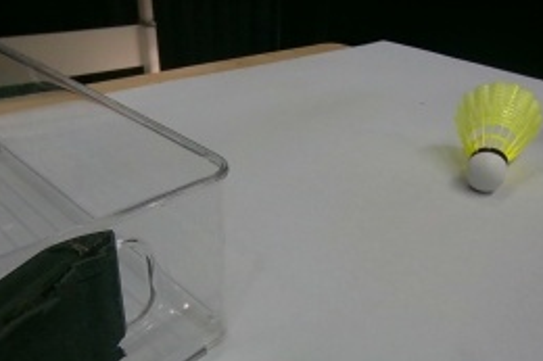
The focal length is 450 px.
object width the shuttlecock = 5.6 cm.
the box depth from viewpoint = 29.7 cm.
